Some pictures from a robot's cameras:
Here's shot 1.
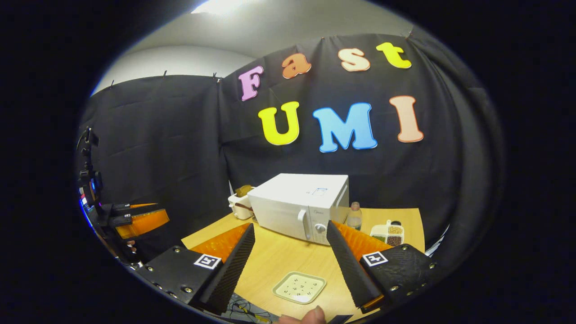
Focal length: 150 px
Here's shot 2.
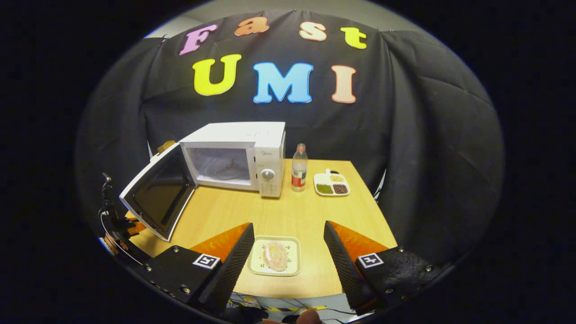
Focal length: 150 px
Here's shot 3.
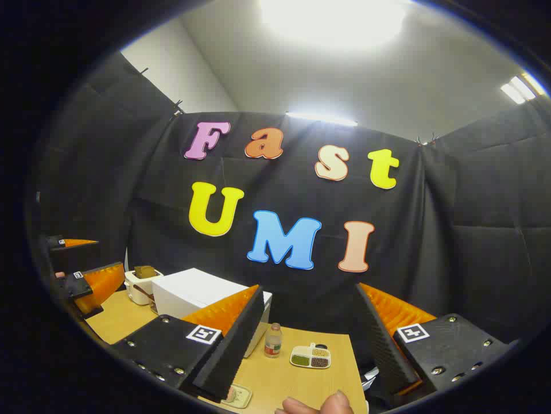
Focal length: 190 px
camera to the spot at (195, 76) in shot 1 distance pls 99.5 centimetres
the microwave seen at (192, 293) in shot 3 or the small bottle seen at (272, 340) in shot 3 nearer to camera the small bottle
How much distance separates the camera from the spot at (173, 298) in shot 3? 50.0 centimetres
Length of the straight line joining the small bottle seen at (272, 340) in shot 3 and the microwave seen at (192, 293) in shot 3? 33.6 centimetres
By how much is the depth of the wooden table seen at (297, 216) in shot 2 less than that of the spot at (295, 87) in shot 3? 196.1 centimetres
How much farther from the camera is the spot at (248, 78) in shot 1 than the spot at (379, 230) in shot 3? 22.0 centimetres
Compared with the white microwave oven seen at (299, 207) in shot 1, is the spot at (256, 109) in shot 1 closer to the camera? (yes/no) no
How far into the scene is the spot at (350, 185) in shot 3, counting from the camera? 92.8 centimetres
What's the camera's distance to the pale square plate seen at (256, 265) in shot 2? 29.8 centimetres
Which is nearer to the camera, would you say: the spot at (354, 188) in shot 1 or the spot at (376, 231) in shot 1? the spot at (376, 231) in shot 1
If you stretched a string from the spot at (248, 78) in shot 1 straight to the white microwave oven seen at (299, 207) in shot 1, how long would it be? 127.2 centimetres
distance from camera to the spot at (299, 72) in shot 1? 82.1 centimetres
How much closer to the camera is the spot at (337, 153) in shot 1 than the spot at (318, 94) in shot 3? 159.8 centimetres
